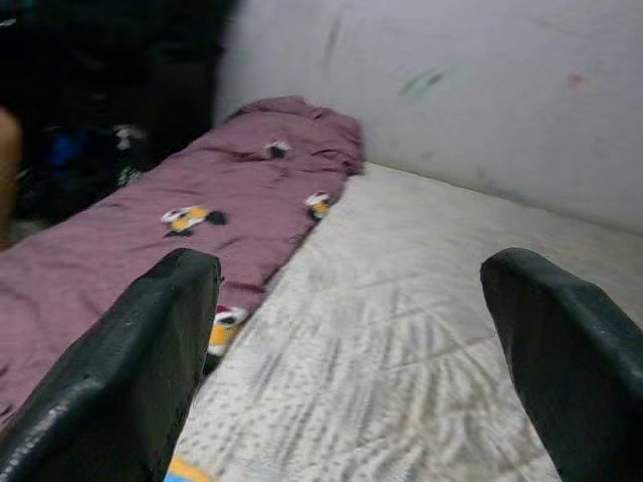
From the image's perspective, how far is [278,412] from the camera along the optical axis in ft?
1.67

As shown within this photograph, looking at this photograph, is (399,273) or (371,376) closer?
(371,376)

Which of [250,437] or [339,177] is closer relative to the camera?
[250,437]

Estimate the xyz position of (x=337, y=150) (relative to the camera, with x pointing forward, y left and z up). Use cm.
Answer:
(120.0, -4.5, 25.7)

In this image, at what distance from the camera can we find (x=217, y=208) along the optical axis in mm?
876

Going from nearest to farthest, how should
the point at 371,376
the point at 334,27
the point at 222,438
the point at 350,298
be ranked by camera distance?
the point at 222,438, the point at 371,376, the point at 350,298, the point at 334,27

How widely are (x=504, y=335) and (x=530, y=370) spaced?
0.01 meters

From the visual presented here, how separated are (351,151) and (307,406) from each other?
0.85m

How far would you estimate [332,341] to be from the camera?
2.062ft

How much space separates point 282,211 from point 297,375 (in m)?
0.43

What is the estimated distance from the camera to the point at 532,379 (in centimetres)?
8.1

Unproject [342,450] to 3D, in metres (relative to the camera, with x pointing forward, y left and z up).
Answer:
(0.481, -0.024, -0.251)

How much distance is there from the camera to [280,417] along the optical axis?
503mm

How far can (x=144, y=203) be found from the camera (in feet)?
2.80

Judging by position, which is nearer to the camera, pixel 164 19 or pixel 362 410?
pixel 362 410

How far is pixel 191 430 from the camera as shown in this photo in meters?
0.47

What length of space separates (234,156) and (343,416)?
2.504 feet

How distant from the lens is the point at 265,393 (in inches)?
20.83

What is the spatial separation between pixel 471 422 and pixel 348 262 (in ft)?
1.22

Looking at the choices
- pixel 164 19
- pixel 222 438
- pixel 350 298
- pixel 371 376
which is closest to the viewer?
pixel 222 438

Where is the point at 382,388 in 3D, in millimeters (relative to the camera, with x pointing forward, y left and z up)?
(572, -85, -210)

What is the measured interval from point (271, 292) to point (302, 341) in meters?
0.12

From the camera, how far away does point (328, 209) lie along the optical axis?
3.290 feet
